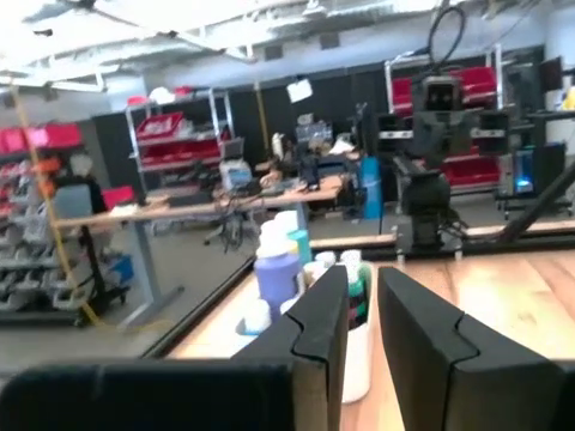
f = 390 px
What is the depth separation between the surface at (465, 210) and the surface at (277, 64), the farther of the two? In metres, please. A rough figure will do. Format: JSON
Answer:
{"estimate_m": 1.0}
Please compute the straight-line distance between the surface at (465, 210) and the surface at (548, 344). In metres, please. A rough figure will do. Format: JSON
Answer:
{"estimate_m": 4.0}
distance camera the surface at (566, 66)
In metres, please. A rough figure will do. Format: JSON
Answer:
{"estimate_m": 3.3}
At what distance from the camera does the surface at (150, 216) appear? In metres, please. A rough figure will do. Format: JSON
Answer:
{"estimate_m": 2.4}
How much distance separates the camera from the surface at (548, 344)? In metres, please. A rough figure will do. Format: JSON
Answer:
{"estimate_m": 0.4}
